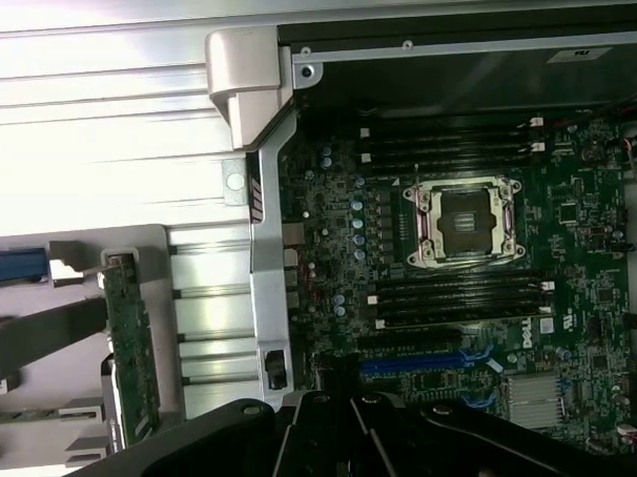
how far away is the gpu at [130, 348] from the camera in this shot about 306 millimetres
Q: distance between the gpu at [130, 348] and the green motherboard at [567, 234]? about 371 millimetres
Find the distance between the spot at pixel [619, 442] and the spot at pixel [254, 439]. about 410 millimetres
Would you say the spot at pixel [254, 439] or the spot at pixel [227, 26] is farther from the camera? the spot at pixel [227, 26]
What's the camera depth reading for the green motherboard at [567, 234]? about 359 millimetres
